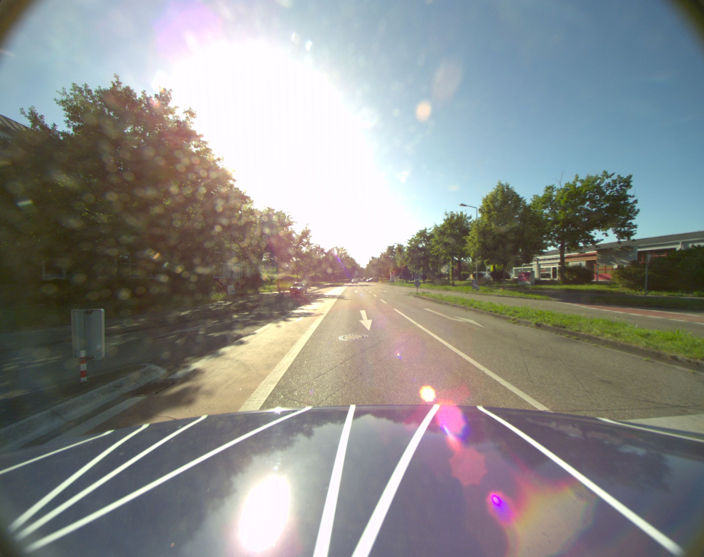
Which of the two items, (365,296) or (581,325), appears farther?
(365,296)

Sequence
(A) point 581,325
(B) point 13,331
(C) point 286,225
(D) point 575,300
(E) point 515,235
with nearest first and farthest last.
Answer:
(A) point 581,325 → (B) point 13,331 → (D) point 575,300 → (E) point 515,235 → (C) point 286,225

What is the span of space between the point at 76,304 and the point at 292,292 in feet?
66.4

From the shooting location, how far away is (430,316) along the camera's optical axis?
10.4 m

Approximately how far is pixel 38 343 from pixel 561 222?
32.4 m

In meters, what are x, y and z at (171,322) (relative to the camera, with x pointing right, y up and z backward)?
(-7.96, -1.82, -10.81)

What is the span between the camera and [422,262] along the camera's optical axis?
134 feet

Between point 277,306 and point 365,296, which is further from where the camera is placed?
point 365,296

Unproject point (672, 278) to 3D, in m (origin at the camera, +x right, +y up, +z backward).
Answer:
(21.39, 0.17, -16.58)

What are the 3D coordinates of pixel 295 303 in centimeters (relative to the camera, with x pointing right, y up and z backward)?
(-449, -171, -1901)

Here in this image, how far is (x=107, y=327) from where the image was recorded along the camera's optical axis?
9.88 meters

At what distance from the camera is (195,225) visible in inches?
494

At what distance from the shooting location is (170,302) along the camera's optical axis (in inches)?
602

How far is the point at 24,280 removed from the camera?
591 inches

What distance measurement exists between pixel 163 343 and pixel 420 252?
38.2 metres

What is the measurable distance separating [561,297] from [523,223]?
254 inches

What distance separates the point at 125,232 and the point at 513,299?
22753mm

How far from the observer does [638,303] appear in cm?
1331

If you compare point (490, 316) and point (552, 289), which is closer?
point (490, 316)

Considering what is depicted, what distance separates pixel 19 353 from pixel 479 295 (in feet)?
82.6

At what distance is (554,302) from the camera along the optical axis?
15.9 meters

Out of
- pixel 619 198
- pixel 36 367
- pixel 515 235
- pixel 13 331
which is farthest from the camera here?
pixel 619 198

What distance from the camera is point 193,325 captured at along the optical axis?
1074 centimetres
